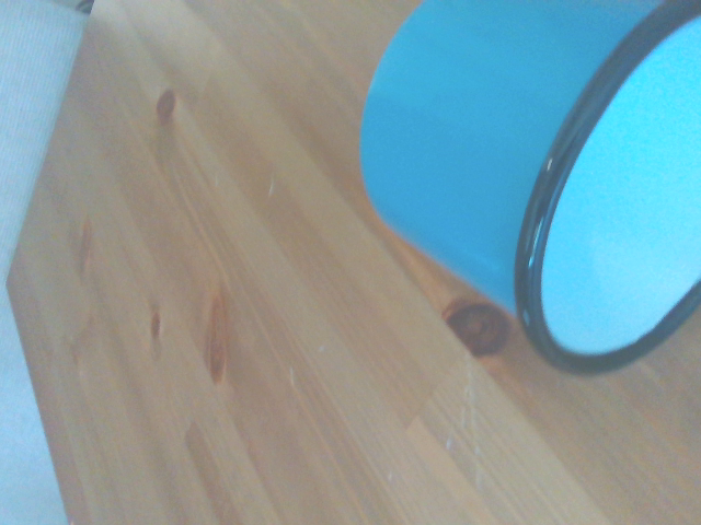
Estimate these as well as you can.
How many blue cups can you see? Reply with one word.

One

Which of these is closer to the viewer: point (267,363) or the dark knot at pixel (475,325)?

The dark knot at pixel (475,325) is closer to the camera.

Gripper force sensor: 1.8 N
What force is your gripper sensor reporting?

My gripper force sensor reads 1.8 N.

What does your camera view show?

A blue cup with a black rim lies on a knotty wooden surface, with a pale area visible past the edge on the left.

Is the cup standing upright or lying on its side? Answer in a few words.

Lying on its side

